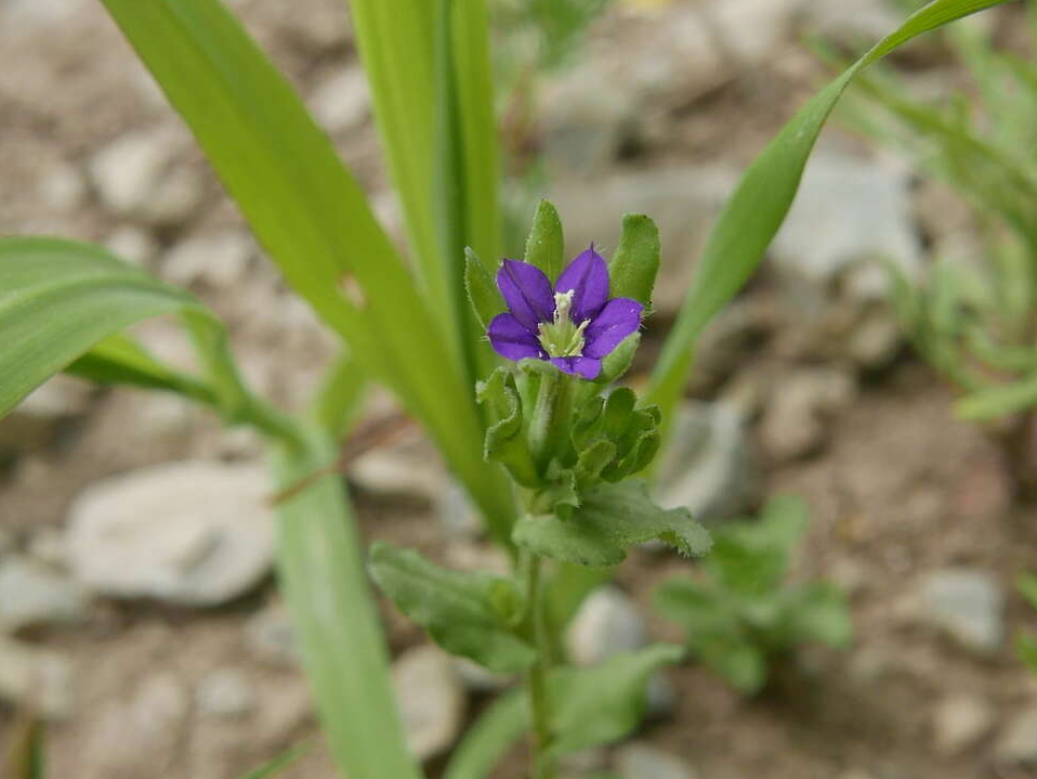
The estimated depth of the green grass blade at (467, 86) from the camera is 0.22 metres.
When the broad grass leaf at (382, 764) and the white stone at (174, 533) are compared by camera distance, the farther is the white stone.
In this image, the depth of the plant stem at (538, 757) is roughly 0.20 metres.
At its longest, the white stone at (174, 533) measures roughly 0.03 metres.
